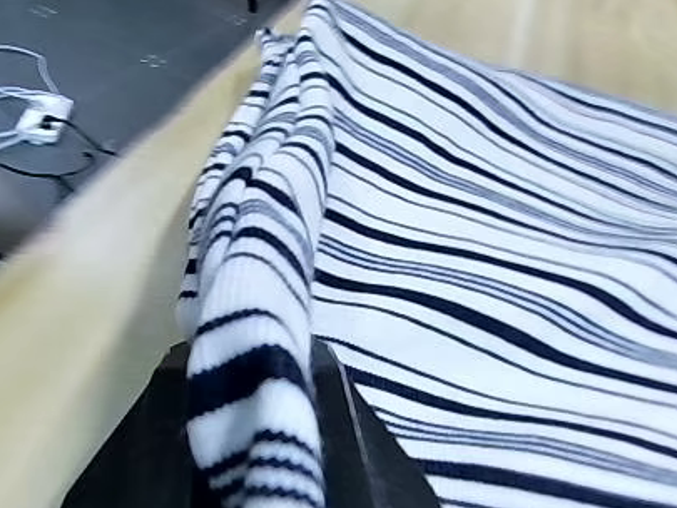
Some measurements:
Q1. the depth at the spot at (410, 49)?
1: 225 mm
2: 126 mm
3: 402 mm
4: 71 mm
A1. 1

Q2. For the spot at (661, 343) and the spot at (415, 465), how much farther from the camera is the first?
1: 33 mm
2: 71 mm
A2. 2

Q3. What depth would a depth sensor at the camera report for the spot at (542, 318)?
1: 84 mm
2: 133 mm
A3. 2

